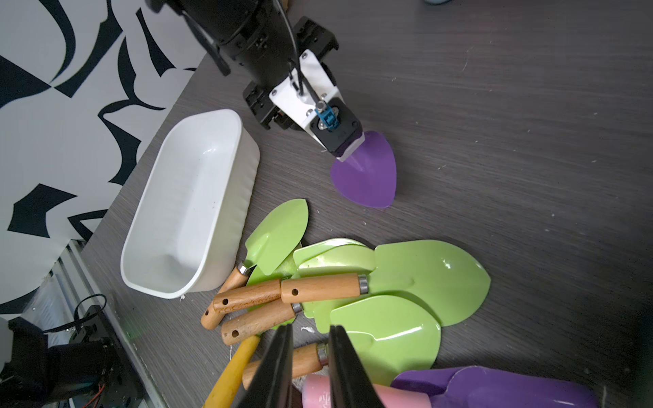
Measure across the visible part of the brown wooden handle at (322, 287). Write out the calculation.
True size ≈ 7.8 cm
Endpoints: (281, 292), (359, 284)
Size in pixels = √((359 - 281)² + (292 - 284)²) = 78 px
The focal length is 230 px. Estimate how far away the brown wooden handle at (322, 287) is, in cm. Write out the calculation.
Depth = focal length · true size / size in pixels = 230 · 7.8 / 78 = 23.0 cm
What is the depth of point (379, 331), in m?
0.214
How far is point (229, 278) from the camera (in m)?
0.280
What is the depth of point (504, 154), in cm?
22.7
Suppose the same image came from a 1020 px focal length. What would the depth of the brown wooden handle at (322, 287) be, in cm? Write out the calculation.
Depth = focal length · true size / size in pixels = 1020 · 7.8 / 78 = 102.0 cm
